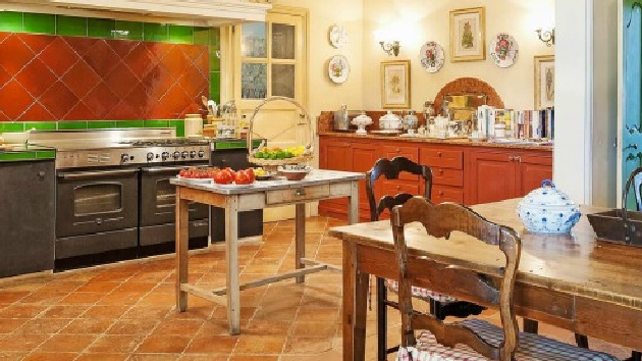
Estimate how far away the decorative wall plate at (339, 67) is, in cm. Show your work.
Endpoints: (338, 54), (338, 84)
Physical span ≈ 37.5 cm
Apparent span = 84 - 54 = 30 px
Focal length ≈ 690 px
Depth = focal length * physical span / apparent span = 690 * 37.5 / 30 = 862.5 cm
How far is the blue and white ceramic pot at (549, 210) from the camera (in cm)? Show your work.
Endpoints: (528, 193), (568, 233)
Physical span ≈ 22.1 cm
Apparent span = sqrt((568 - 528)^2 + (233 - 193)^2) = 57 px
Depth = focal length * physical span / apparent span = 690 * 22.1 / 57 = 267.5 cm
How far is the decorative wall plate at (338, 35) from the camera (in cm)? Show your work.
Endpoints: (336, 24), (336, 49)
Physical span ≈ 30.2 cm
Apparent span = 49 - 24 = 25 px
Depth = focal length * physical span / apparent span = 690 * 30.2 / 25 = 833.5 cm
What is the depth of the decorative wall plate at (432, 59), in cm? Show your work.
Endpoints: (432, 40), (432, 73)
Physical span ≈ 37.3 cm
Apparent span = 73 - 40 = 33 px
Depth = focal length * physical span / apparent span = 690 * 37.3 / 33 = 779.9 cm
